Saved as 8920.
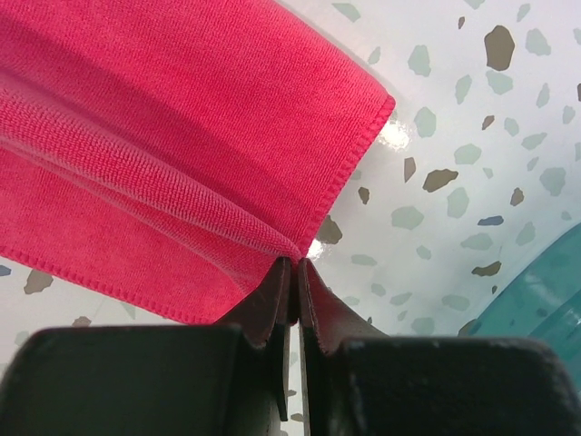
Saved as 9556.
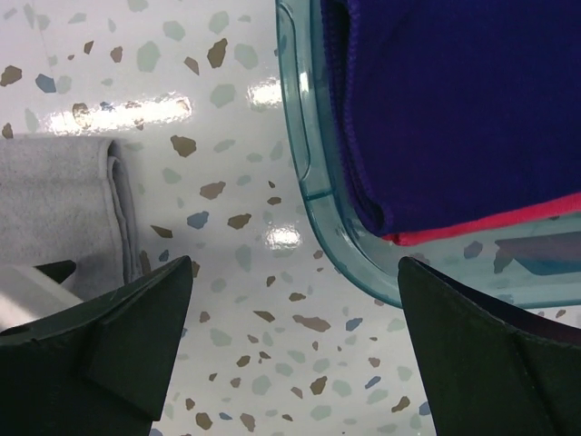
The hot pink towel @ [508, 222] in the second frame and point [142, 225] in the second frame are twenty-seven centimetres apart.
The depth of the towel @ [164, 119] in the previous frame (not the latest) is sixteen centimetres.
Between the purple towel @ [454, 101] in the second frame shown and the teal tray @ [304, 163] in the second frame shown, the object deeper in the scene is the purple towel.
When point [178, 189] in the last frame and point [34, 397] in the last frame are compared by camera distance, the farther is point [178, 189] in the last frame.
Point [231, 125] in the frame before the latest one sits seventeen centimetres from the camera.
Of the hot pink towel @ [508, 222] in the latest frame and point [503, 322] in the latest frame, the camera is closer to point [503, 322] in the latest frame.
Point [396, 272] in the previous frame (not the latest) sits twenty-two centimetres from the camera.
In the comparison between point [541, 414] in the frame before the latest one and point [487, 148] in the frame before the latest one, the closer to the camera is point [541, 414] in the frame before the latest one.
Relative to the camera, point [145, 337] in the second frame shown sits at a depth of ten centimetres.
